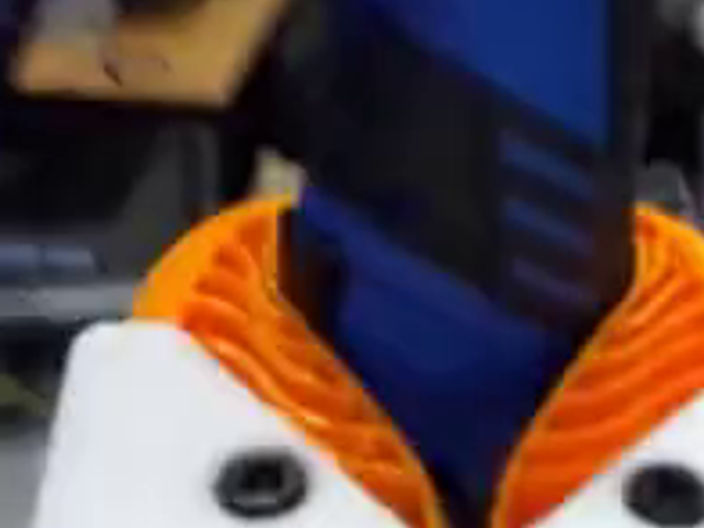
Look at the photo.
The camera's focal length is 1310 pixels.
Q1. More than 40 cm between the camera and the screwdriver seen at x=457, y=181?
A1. no

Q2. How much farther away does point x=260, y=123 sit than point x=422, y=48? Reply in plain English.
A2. It's 123.3 cm deeper.

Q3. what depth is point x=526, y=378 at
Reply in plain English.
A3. That's 16.3 cm.

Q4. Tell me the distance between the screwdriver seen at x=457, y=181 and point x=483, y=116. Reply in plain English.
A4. Best guess: 0.9 cm.

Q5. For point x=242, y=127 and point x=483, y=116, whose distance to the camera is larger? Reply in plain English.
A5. I think point x=242, y=127.

